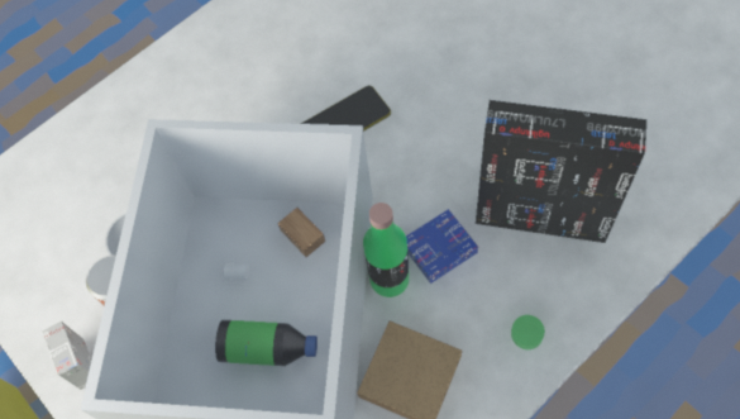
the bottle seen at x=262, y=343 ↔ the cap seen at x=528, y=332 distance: 38 centimetres
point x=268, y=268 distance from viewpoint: 131 centimetres
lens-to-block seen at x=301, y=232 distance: 130 centimetres
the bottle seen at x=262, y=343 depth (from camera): 120 centimetres
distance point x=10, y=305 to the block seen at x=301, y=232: 46 centimetres
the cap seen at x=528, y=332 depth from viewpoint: 122 centimetres
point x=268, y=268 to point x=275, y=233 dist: 6 centimetres
